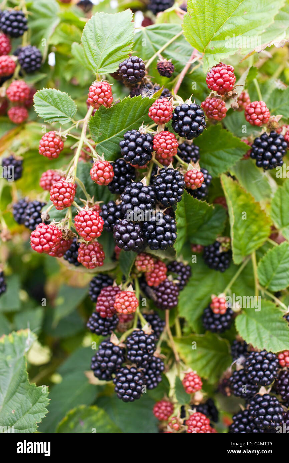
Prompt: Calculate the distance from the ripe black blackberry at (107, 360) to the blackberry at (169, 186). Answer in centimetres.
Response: about 11.3 cm

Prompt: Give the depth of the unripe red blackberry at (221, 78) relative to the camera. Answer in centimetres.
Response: about 27.5 cm

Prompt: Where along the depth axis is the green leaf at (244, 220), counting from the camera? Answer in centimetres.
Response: about 32.8 cm

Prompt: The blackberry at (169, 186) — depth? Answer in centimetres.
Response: about 26.8 cm

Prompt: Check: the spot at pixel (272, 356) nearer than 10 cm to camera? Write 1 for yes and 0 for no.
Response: 0

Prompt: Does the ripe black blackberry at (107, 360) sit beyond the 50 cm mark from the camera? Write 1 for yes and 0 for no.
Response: 0

